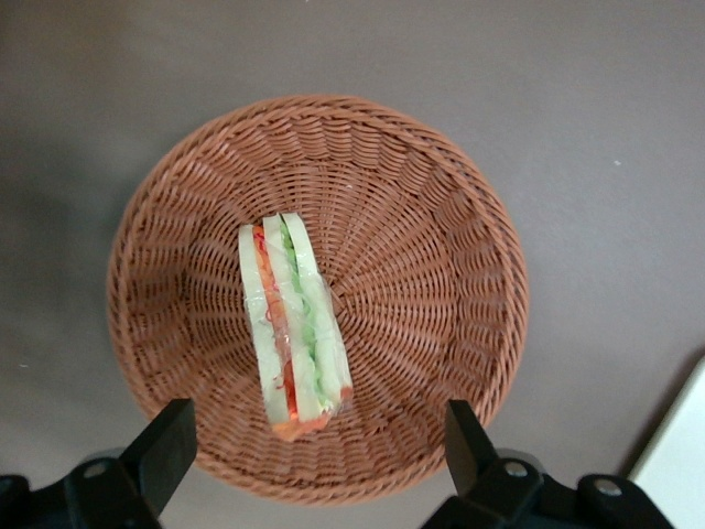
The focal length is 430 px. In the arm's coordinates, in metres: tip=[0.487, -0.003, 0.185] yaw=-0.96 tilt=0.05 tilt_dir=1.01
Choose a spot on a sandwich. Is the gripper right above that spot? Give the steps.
Sandwich: pixel (290, 331)
Spot straight below the gripper: (337, 336)
Gap right in the picture ≈ -0.029 m
Gap up in the picture ≈ 0.004 m
Picture right, in the arm's axes = (cos(yaw), sin(yaw)) = (cos(-0.96), sin(-0.96)) = (0.574, -0.819)
Picture up, in the arm's axes = (-sin(yaw), cos(yaw)) = (0.819, 0.574)
Move = gap right * picture right + gap up * picture up = -0.029 * (0.574, -0.819) + 0.004 * (0.819, 0.574) = (-0.013, 0.026) m
New position = tip + move = (0.487, -0.003) + (-0.013, 0.026) = (0.474, 0.023) m
Distance to move = sqrt((-0.013)^2 + 0.026^2) = 0.029 m
Lined up (within 0.02 m)? 0.029 >= 0.02, so no
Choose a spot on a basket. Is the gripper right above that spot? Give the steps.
Basket: pixel (441, 220)
Spot straight below the gripper: (337, 336)
Gap right in the picture ≈ 0.075 m
Gap up in the picture ≈ 0.068 m
Picture right, in the arm's axes = (cos(yaw), sin(yaw)) = (cos(-0.96), sin(-0.96)) = (0.574, -0.819)
Picture up, in the arm's axes = (-sin(yaw), cos(yaw)) = (0.819, 0.574)
Move = gap right * picture right + gap up * picture up = 0.075 * (0.574, -0.819) + 0.068 * (0.819, 0.574) = (0.099, -0.022) m
New position = tip + move = (0.487, -0.003) + (0.099, -0.022) = (0.586, -0.025) m
Distance to move = sqrt(0.099^2 + (-0.022)^2) = 0.101 m
Lined up (within 0.02 m)? 0.101 >= 0.02, so no
